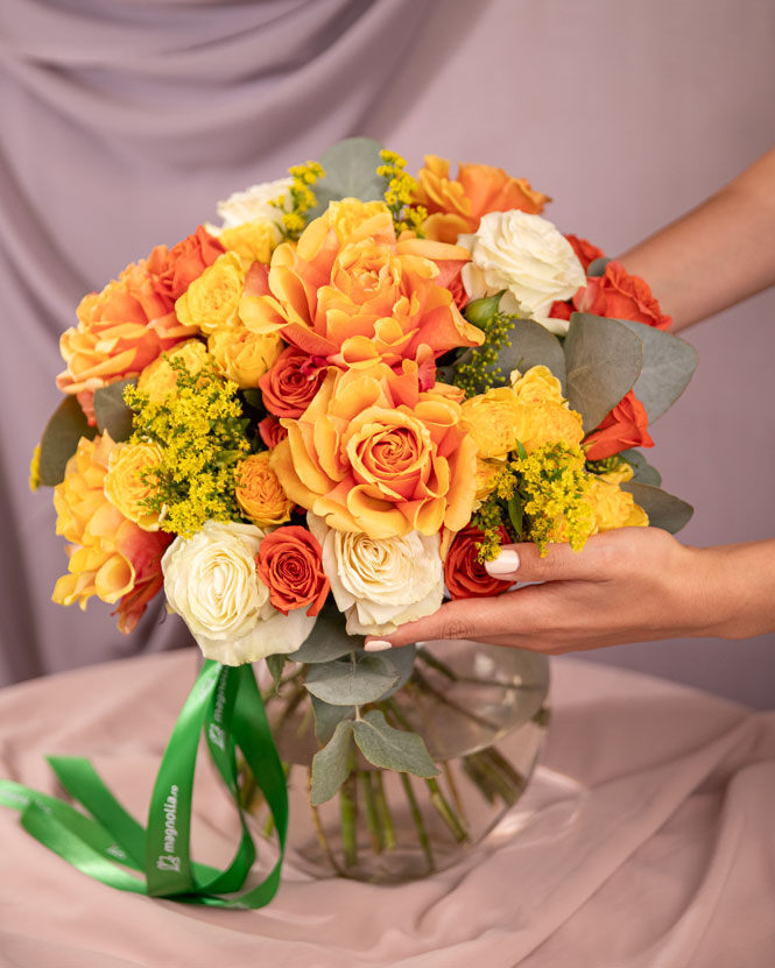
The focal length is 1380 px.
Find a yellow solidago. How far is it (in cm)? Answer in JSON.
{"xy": [192, 449], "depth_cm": 69.2}
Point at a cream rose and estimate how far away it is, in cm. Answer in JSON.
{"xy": [229, 595], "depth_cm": 68.1}
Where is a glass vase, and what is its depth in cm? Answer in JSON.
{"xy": [406, 802], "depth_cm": 83.4}
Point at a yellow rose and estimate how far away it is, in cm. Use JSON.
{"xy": [381, 453], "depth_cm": 65.0}
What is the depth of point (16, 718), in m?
1.03
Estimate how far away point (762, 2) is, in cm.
113.8
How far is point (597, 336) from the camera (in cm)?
72.5
